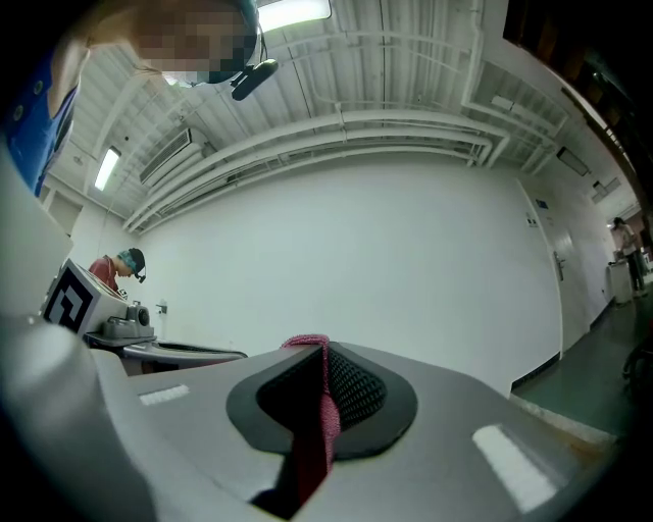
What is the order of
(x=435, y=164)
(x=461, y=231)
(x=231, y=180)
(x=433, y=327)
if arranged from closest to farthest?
(x=433, y=327) < (x=461, y=231) < (x=435, y=164) < (x=231, y=180)

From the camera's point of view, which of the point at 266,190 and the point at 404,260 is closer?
the point at 404,260

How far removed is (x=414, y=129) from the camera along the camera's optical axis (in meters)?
1.020

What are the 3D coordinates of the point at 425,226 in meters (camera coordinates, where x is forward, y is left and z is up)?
(1.110, -0.811, 0.297)

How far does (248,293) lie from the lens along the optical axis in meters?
1.232

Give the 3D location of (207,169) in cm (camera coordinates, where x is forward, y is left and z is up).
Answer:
(139.8, 141.3, 111.8)

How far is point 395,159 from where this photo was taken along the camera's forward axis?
137.6 cm

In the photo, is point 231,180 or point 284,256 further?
point 231,180

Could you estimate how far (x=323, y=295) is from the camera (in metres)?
1.107

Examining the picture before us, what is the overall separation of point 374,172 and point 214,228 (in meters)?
1.877

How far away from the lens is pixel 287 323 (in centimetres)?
109.3

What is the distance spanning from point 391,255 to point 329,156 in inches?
44.14

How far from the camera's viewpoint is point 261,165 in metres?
1.530

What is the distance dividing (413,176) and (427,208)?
0.391 m

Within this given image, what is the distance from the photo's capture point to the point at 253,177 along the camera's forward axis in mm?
1517

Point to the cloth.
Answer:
[325, 398]

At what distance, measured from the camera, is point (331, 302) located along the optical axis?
1083 millimetres

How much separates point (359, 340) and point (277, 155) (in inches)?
72.62
